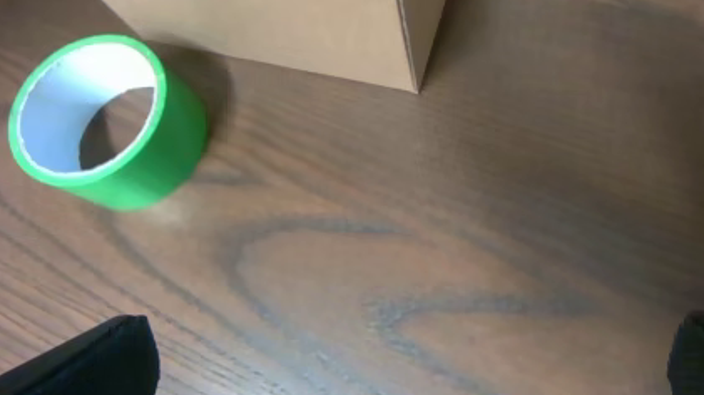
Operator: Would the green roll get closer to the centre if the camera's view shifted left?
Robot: yes
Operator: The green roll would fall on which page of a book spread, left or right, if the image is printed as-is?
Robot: left
